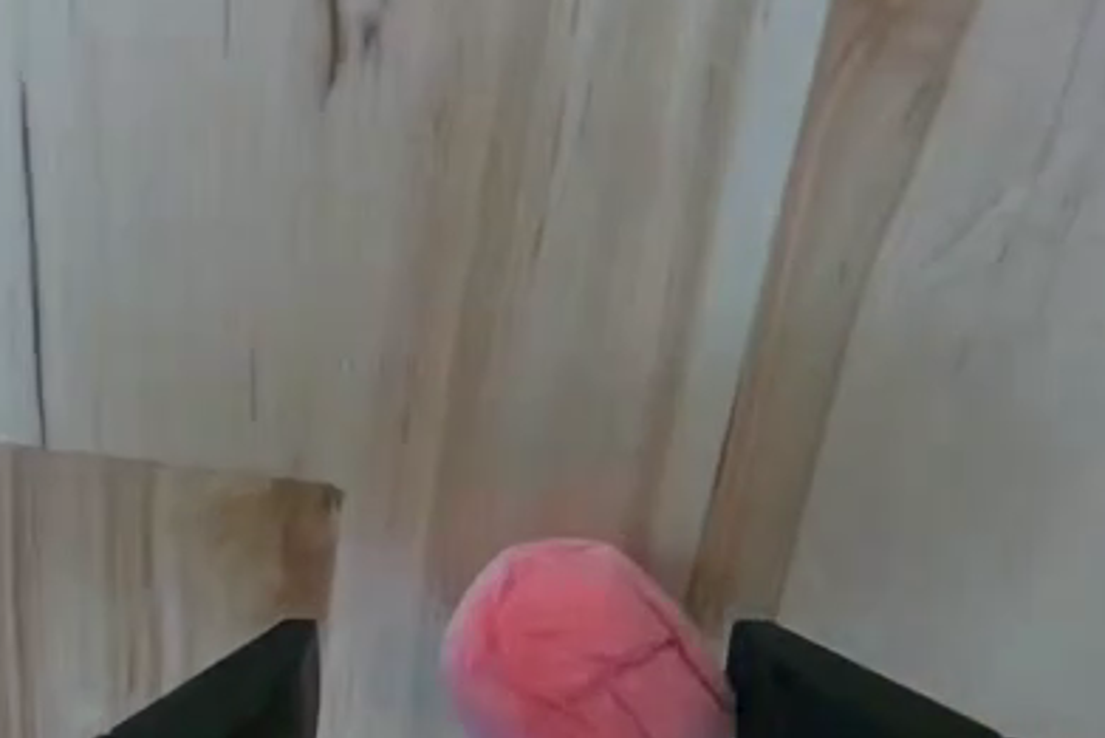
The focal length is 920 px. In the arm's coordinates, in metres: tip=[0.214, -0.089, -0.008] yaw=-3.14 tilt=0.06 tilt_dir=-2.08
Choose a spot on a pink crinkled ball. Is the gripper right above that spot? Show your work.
Pink crinkled ball: pixel (586, 688)
Going straight down, the gripper lands at: (543, 668)
Offset right in the picture ~ 0.003 m
Offset up in the picture ~ 0.005 m (as if seen from straight overhead; perspective puts the point's pixel below the landing spot)
Picture right, in the arm's axes = (cos(yaw), sin(yaw)) = (cos(-3.14), sin(-3.14)) = (-1.000, -0.002)
Picture up, in the arm's axes = (-sin(yaw), cos(yaw)) = (0.002, -1.000)
Move = offset right * picture right + offset up * picture up = 0.003 * (-1.000, -0.002) + 0.005 * (0.002, -1.000) = (-0.003, -0.005) m
Goal = tip + move = (0.214, -0.089) + (-0.003, -0.005) = (0.211, -0.094) m
Distance to move = sqrt((-0.003)**2 + (-0.005)**2) = 0.006 m
Lined up (within 0.02 m)? 0.006 < 0.02, so yes
